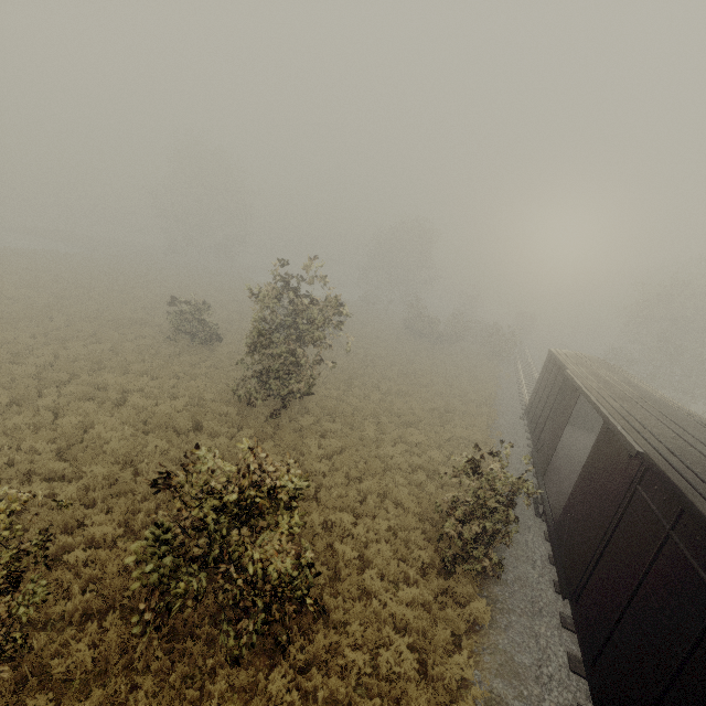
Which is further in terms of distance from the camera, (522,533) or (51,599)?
(522,533)

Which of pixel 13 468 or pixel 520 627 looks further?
pixel 13 468

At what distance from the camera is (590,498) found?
26.3 ft

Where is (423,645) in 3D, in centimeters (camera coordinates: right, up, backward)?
(150, -629, -758)

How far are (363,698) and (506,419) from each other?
17.4 m

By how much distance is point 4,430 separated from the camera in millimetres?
10602

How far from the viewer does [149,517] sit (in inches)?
348

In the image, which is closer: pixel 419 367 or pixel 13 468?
pixel 13 468

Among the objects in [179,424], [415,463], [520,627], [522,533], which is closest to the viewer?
[520,627]

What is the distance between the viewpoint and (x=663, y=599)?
16.1 ft

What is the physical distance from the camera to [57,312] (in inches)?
830

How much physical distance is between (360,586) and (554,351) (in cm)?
1437

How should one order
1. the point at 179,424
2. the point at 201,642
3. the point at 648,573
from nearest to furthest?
the point at 648,573 → the point at 201,642 → the point at 179,424

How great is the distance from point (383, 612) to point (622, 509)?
538 cm

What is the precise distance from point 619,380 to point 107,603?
613 inches

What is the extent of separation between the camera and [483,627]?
8055 millimetres

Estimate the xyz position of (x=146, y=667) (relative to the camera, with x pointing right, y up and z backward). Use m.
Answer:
(-3.62, -5.51, -6.17)

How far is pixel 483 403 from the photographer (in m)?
23.0

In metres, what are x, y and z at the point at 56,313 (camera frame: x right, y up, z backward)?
(-17.06, 2.26, -20.33)
